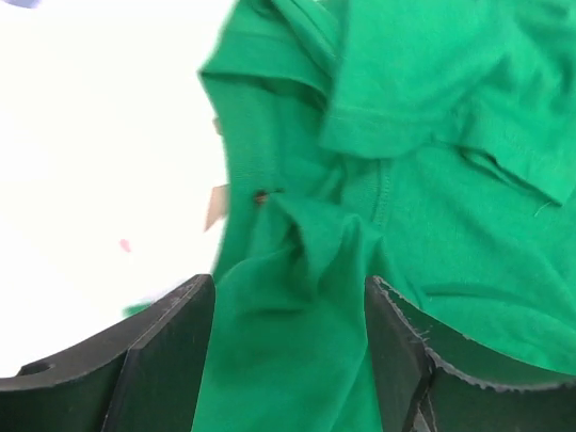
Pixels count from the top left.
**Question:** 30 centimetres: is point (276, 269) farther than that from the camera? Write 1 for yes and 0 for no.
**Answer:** 0

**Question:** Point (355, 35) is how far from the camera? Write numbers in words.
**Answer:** Seventeen centimetres.

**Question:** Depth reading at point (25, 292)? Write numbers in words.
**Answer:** Twenty centimetres.

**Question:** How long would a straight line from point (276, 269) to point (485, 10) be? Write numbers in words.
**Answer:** Seventeen centimetres.

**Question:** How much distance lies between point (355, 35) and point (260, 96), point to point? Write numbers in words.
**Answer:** Six centimetres.

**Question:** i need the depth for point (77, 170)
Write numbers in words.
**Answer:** Twenty centimetres.

